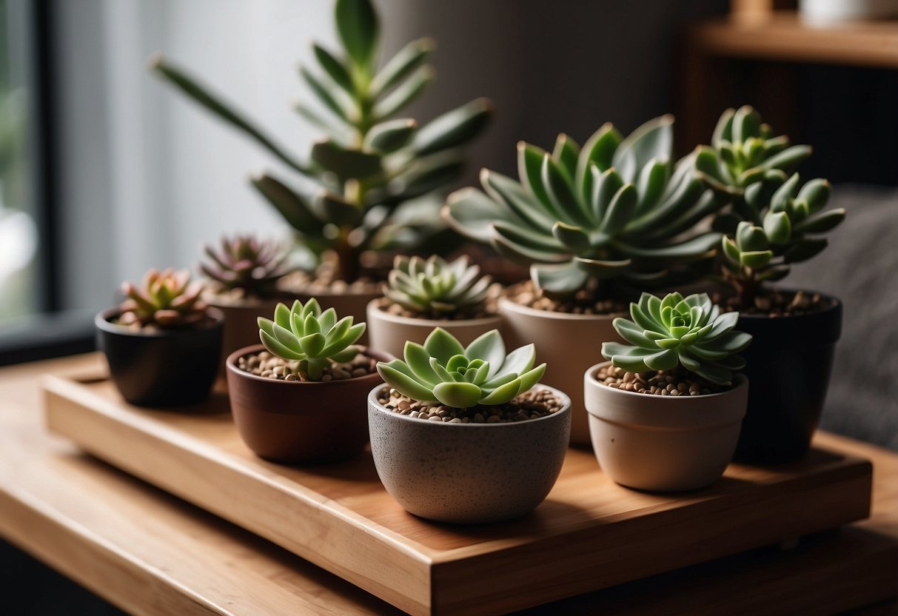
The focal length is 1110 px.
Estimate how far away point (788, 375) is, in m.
0.825
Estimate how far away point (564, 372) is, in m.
0.882
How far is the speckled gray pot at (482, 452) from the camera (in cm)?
68.9
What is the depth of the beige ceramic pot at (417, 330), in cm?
90.1
